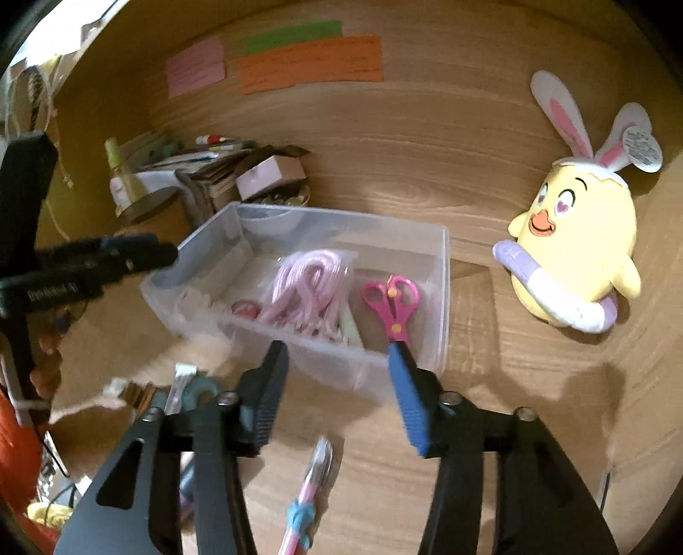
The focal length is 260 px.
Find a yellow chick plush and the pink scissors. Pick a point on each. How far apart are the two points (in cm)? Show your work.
Yellow chick plush: pixel (549, 249), depth: about 17.8 cm
Pink scissors: pixel (395, 313), depth: about 25.0 cm
Difference in the image plane: about 14.7 cm
Depth difference = 25.0 - 17.8 = 7.2 cm
Distance = sqrt(difference in the image plane^2 + depth difference^2) = sqrt(14.7^2 + 7.2^2) = 16.4 cm
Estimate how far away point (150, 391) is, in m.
0.187
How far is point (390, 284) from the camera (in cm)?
27.5
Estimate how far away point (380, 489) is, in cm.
13.9
